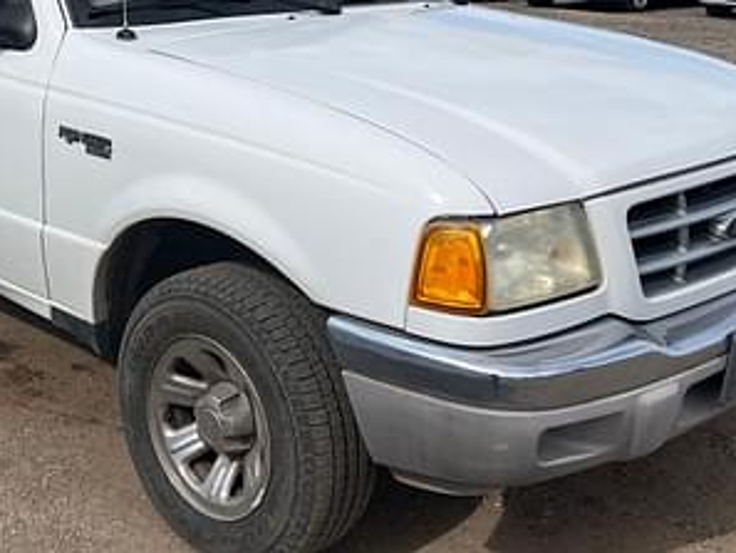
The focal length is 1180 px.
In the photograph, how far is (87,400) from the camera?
13.5 feet

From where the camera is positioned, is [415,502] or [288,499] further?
[415,502]

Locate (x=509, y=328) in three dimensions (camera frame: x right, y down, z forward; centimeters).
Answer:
(30, 11, 259)

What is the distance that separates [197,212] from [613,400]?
1088mm

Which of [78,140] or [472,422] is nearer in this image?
[472,422]

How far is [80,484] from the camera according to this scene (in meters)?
3.60

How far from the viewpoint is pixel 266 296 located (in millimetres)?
2866

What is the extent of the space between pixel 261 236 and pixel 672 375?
3.27 feet

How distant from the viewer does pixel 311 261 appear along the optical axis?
2734 mm

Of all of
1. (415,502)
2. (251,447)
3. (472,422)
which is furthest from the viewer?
(415,502)

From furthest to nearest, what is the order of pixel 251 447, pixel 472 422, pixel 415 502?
pixel 415 502 > pixel 251 447 > pixel 472 422

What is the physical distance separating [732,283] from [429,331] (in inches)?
35.7

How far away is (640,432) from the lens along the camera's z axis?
109 inches

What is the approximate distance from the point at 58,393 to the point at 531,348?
2.14m

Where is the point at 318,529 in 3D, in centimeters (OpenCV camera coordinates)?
(-13, 62, 296)

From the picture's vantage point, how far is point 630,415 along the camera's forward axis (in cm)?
272

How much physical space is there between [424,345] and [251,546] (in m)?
0.84

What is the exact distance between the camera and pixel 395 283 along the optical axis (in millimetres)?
2601

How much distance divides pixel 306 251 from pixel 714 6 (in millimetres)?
15460

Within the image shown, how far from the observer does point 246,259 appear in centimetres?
306

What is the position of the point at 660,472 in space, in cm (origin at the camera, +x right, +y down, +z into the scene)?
(92, 61, 387)

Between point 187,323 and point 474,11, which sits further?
point 474,11

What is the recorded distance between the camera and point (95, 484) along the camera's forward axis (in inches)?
142
